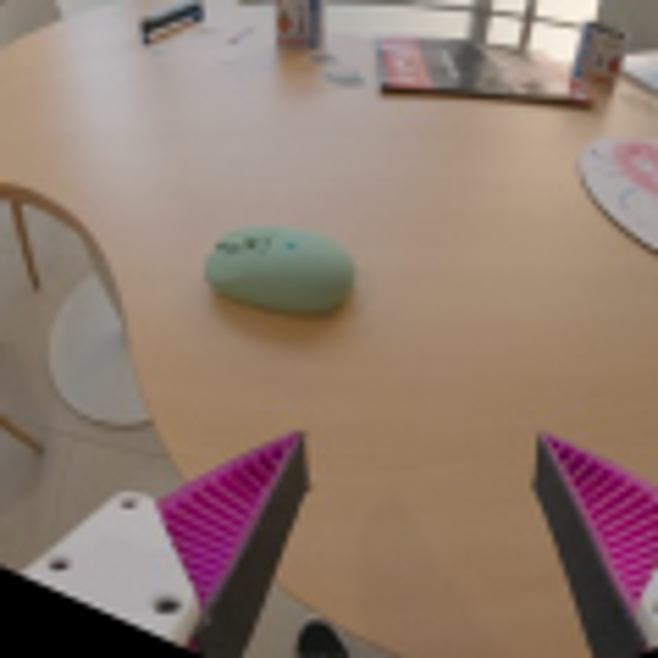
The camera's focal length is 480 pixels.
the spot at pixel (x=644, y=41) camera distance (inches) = 46.0
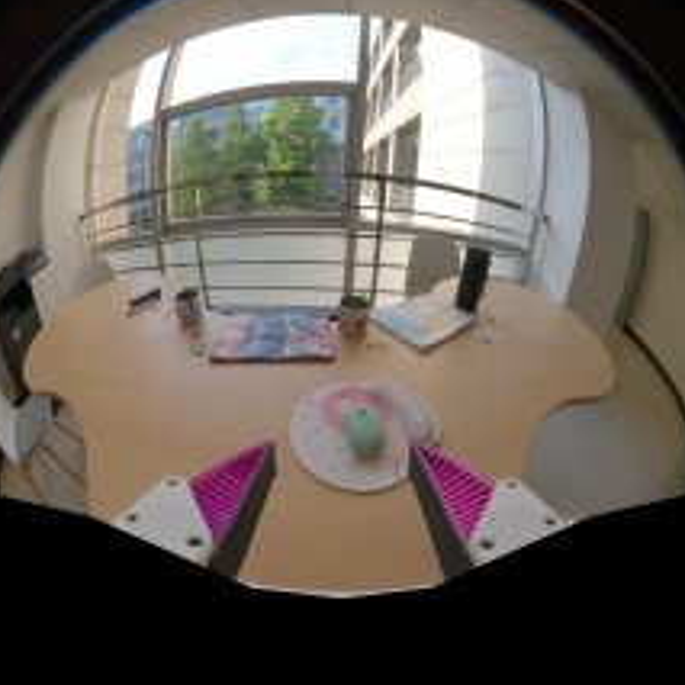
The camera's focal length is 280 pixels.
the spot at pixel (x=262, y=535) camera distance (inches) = 11.2
